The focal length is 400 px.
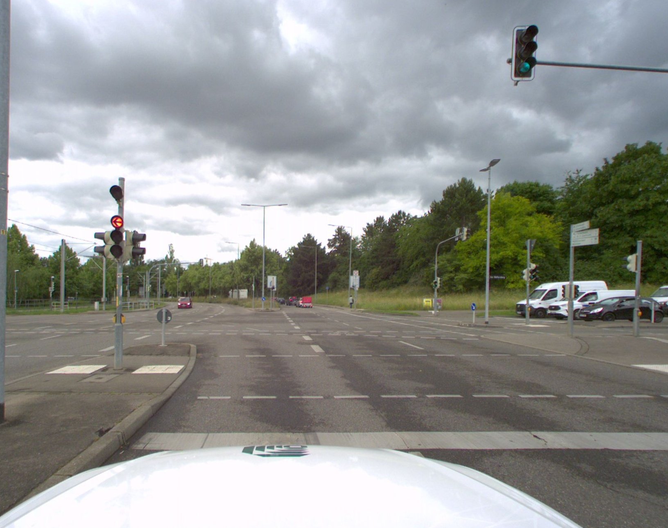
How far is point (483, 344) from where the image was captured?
12781 millimetres

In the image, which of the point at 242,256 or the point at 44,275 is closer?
the point at 44,275

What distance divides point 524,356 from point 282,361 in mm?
5944

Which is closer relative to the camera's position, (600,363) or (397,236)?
(600,363)

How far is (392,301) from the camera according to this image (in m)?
50.5

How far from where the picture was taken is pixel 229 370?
794 centimetres

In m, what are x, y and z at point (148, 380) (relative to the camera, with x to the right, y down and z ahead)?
(-3.29, 2.04, 6.50)

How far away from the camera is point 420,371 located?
26.7 feet

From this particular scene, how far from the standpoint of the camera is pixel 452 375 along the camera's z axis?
25.7 ft

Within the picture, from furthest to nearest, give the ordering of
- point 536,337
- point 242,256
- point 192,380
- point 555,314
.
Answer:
point 242,256
point 555,314
point 536,337
point 192,380

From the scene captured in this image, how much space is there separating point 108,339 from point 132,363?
20.3ft

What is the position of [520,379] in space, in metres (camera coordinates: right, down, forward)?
(3.24, 2.06, 7.65)

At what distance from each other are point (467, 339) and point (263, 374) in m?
9.10

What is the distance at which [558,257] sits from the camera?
5017 centimetres

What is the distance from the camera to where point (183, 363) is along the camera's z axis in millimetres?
8302

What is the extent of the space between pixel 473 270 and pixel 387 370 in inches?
1763

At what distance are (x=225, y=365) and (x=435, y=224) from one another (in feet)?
179

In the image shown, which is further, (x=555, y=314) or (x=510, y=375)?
(x=555, y=314)

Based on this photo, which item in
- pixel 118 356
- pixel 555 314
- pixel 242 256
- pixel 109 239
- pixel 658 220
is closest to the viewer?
pixel 109 239

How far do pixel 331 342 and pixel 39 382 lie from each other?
8526 millimetres

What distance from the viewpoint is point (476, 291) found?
169 feet

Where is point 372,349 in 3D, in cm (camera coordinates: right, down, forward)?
(100, 240, 1145)

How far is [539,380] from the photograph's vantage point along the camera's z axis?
24.8 ft
